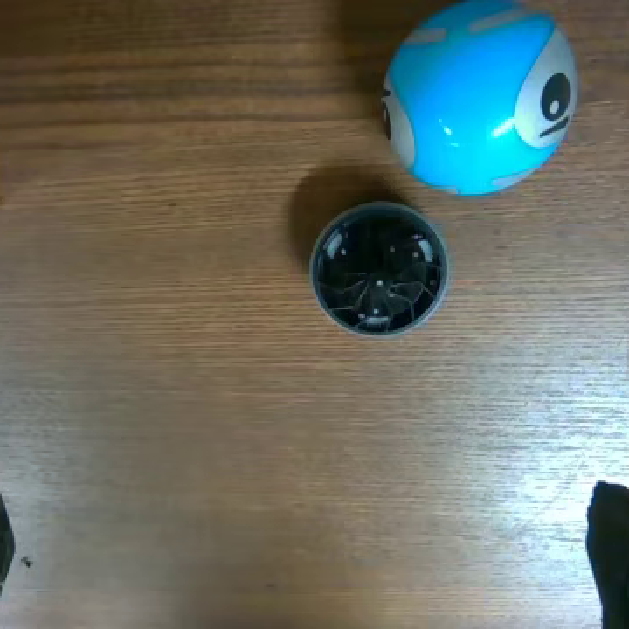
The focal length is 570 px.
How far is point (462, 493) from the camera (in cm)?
26.5
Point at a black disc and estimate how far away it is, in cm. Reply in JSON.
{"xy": [380, 255], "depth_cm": 21.0}
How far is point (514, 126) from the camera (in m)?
0.165
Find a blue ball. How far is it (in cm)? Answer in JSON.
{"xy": [481, 95], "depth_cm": 16.3}
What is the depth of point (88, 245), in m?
0.251
